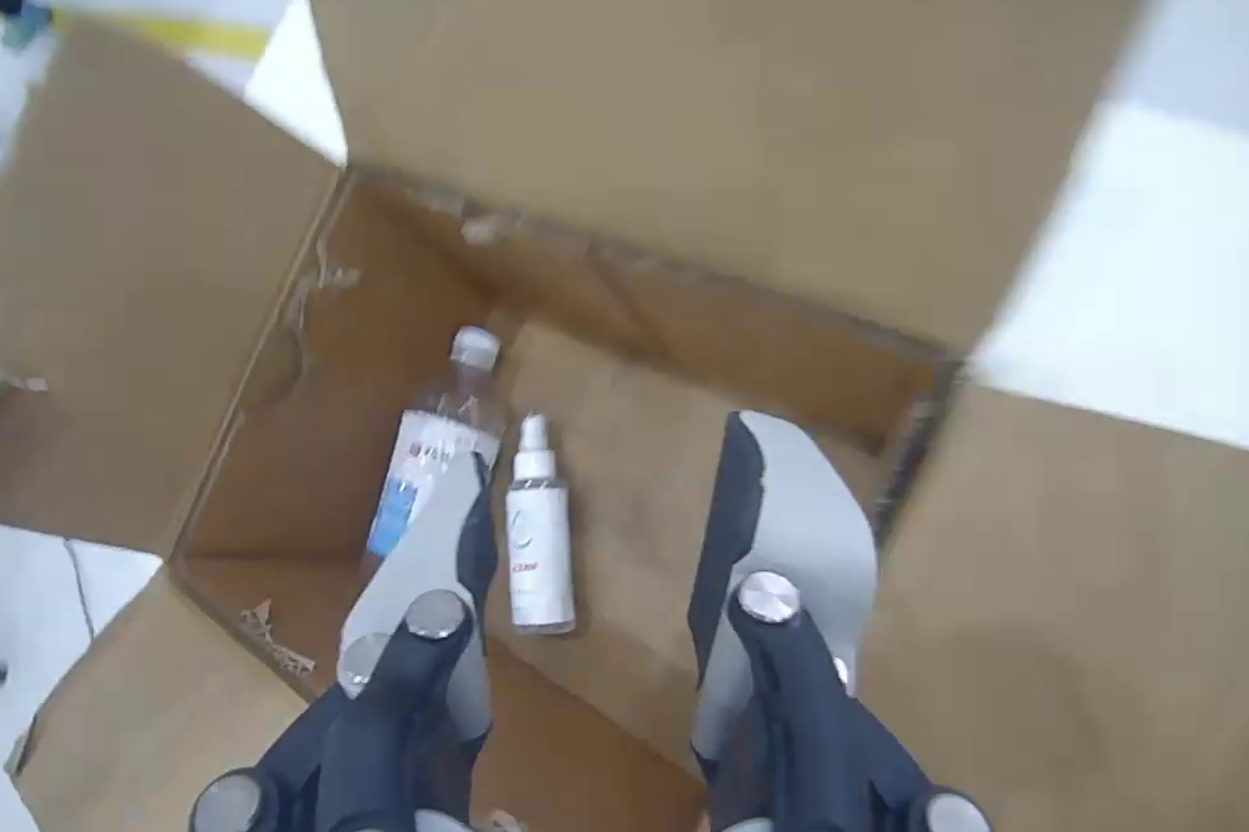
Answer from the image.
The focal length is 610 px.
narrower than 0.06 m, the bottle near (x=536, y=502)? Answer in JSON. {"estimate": true}
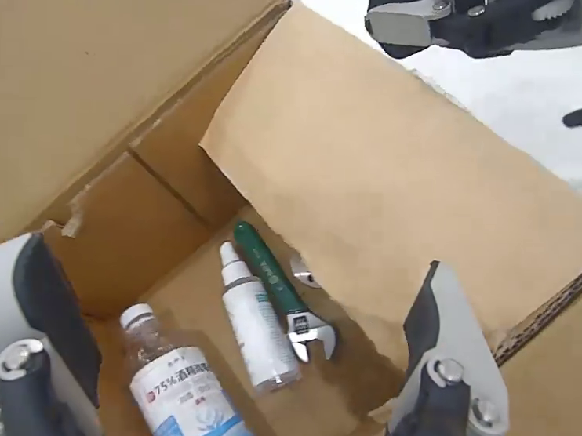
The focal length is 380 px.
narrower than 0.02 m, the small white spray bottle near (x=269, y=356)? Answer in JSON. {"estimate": false}
